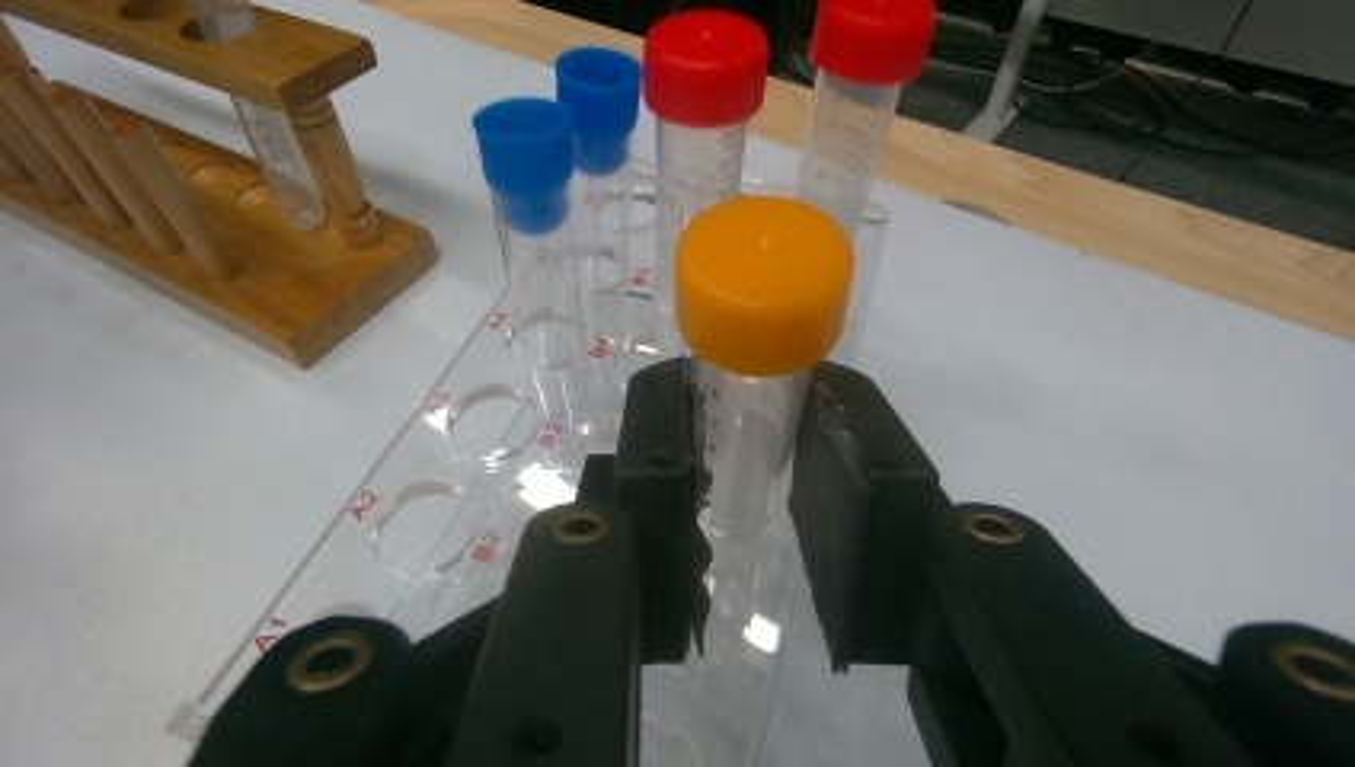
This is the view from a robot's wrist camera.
Operator: After rotating this photo by 180 degrees, is the orange cap at [765, 247] to the right or left of the blue cap at [519, 123]?
Robot: left
Operator: By the rule that equal-sized things look smaller with distance, which of two equal-sized objects at these positions would seem largest, the blue cap at [519, 123] or the orange cap at [765, 247]?
Robot: the orange cap
Operator: Moving the wooden rack at [119, 193] which way, right or left, would make it more off-centre in the picture?
Robot: left
Operator: If we keep only the pixel columns to the left of the blue cap at [519, 123]'s center, is the orange cap at [765, 247]'s center kept?
Robot: no
